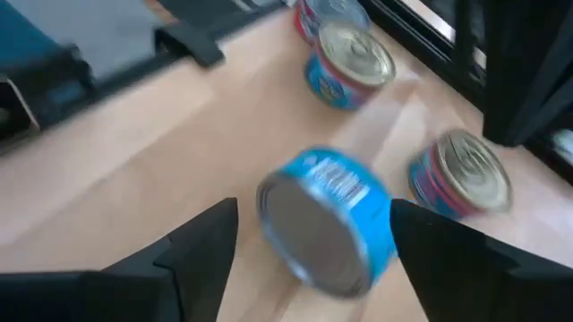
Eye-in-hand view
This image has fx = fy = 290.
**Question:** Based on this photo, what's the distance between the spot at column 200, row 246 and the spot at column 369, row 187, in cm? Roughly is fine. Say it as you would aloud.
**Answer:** nine centimetres

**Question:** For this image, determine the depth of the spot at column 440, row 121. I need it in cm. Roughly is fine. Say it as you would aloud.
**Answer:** thirty-six centimetres

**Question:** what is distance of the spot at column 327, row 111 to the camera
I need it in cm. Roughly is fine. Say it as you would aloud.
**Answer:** twenty-nine centimetres

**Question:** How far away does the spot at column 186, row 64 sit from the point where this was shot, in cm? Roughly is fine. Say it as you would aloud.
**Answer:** twenty-four centimetres

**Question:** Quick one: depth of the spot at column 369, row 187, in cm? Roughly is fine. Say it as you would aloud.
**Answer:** fourteen centimetres

